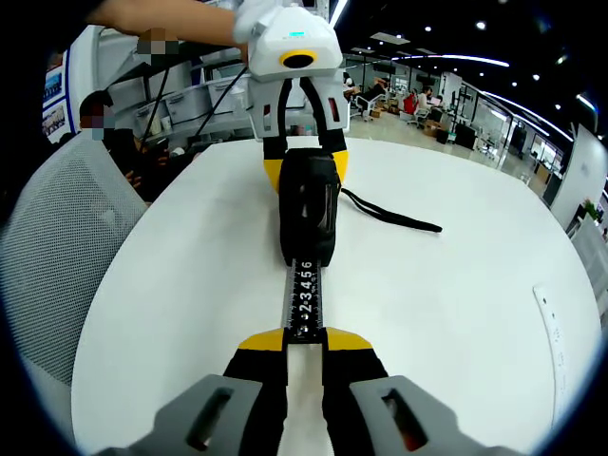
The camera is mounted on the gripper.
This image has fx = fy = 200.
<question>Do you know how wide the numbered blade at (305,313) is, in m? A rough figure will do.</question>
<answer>0.02</answer>
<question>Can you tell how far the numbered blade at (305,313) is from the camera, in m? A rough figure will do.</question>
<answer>0.12</answer>
